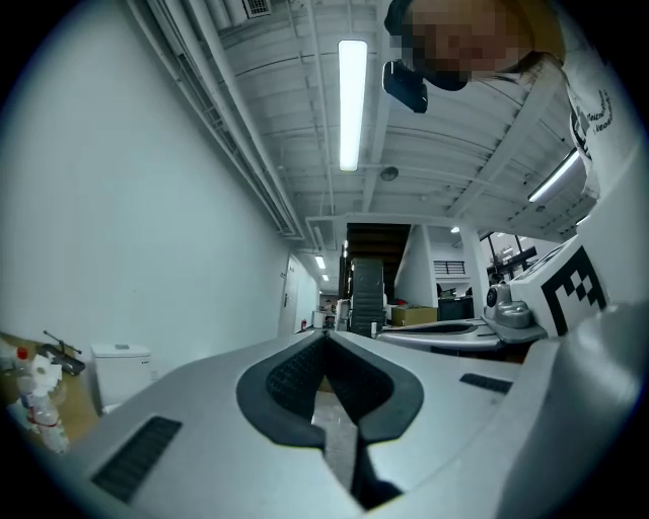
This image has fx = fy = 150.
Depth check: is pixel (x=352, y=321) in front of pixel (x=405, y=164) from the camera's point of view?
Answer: nope
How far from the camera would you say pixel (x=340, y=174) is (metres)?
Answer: 1.9 m
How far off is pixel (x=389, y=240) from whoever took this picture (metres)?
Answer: 2.8 m
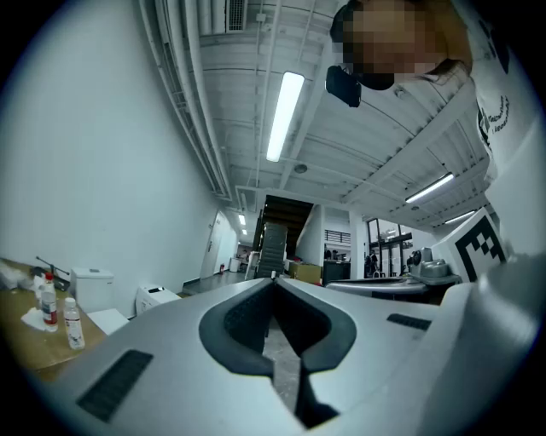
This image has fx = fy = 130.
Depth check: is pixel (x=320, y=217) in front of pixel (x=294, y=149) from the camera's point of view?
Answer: nope
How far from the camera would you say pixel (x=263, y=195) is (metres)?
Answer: 3.0 m
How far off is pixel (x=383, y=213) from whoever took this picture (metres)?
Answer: 2.9 m
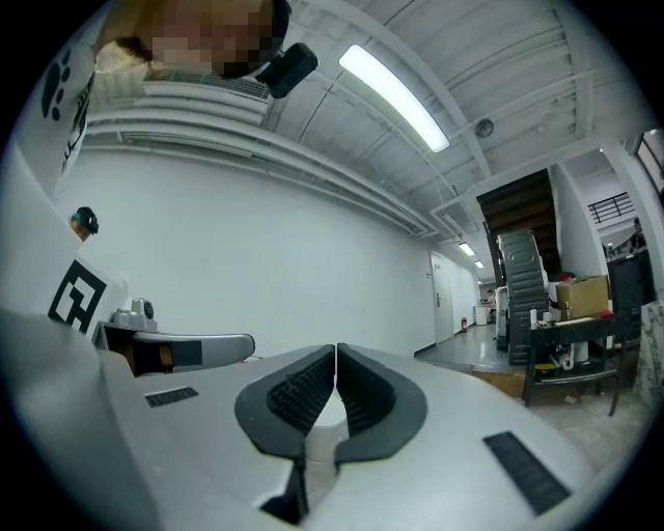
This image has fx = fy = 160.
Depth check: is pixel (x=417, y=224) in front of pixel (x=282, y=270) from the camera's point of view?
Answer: nope
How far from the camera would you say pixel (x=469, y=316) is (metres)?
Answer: 3.8 m
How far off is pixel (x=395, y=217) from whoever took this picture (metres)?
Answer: 2.3 m
